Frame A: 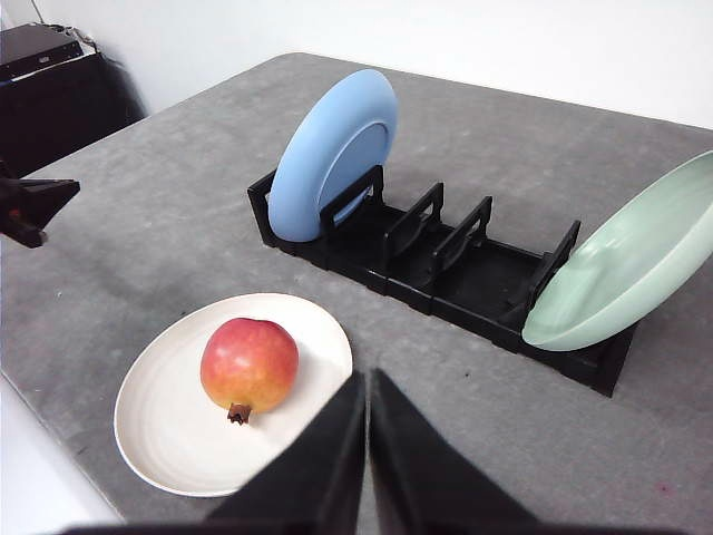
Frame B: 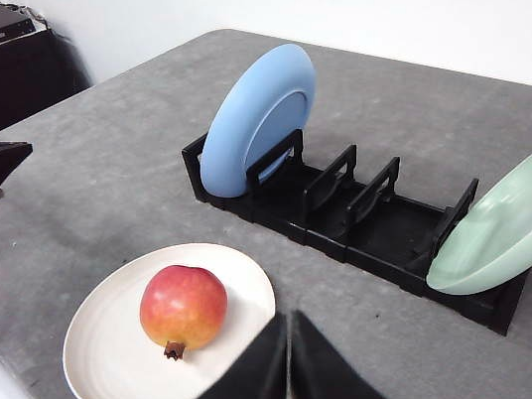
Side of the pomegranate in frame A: left.
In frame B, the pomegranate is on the left.
